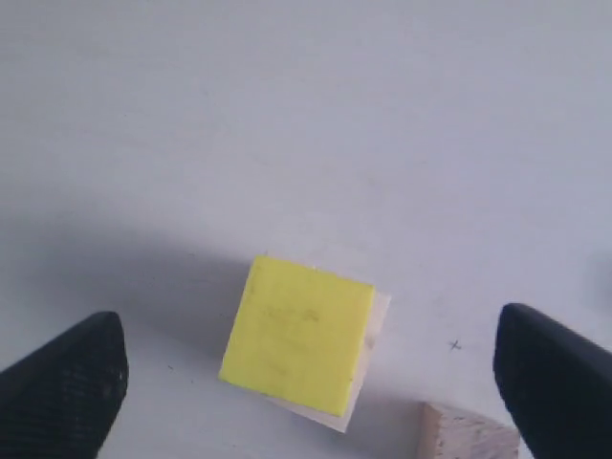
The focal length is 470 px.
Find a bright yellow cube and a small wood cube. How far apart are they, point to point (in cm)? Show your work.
Bright yellow cube: pixel (294, 348), depth ≈ 21.8 cm
Small wood cube: pixel (453, 432), depth ≈ 29.0 cm
Difference in the image plane ≈ 12.0 cm
Depth difference = 29.0 - 21.8 = 7.2 cm
Total distance = √(difference in the image plane² + depth difference²) = √(12.0² + 7.2²) = 14.0 cm
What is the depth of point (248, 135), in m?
0.391
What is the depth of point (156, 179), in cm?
38.7
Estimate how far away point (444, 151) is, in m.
0.381
